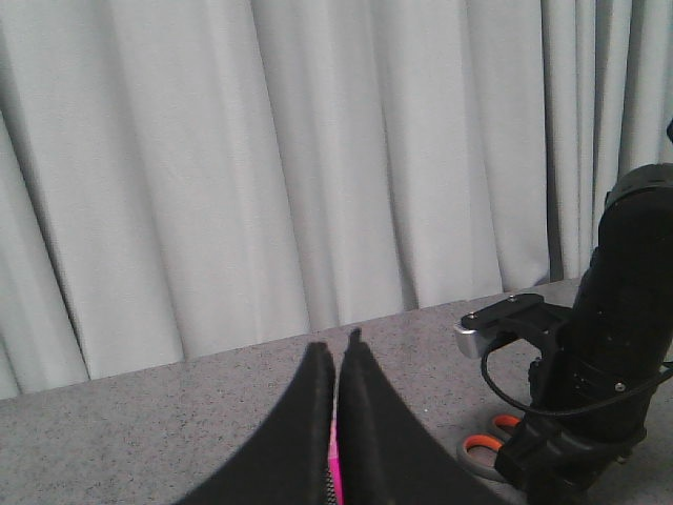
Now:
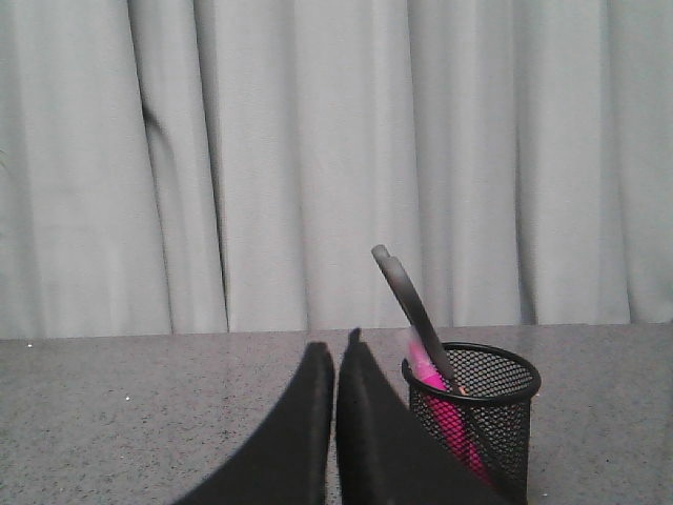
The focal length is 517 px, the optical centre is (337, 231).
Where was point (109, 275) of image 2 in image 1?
out of view
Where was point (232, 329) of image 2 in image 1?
[94, 375]
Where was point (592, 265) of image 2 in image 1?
[465, 245]
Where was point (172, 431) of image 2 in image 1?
out of view
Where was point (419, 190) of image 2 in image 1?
[288, 191]
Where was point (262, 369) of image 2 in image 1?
[131, 430]
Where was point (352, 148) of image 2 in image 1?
[206, 153]
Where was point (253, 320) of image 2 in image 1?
[118, 359]
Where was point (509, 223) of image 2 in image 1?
[384, 213]
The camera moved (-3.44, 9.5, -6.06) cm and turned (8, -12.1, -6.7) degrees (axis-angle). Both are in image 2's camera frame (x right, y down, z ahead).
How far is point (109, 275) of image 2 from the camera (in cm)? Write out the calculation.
Same point in image 1: out of view, so can't triangulate
Depth by eye ≈ 65.8 cm
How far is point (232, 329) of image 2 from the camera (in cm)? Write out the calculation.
Same point in image 1: (94, 375)
Lens distortion: small
Without the rotation = (94, 375) rotated by (-8, 12.1, 6.7) degrees = (191, 419)
Parallax in y = 419 - 329 = 90 px
Pixels from centre = 419 - 231 = 188 px
Depth = (focal length × move down - pixels from centre × move ahead) / parallax = (517 × 9.5 - 188 × (-6.06)) / 90 = (4911.5 - (-1139.28)) / 90 = 6050.78 / 90 = 67.2 cm
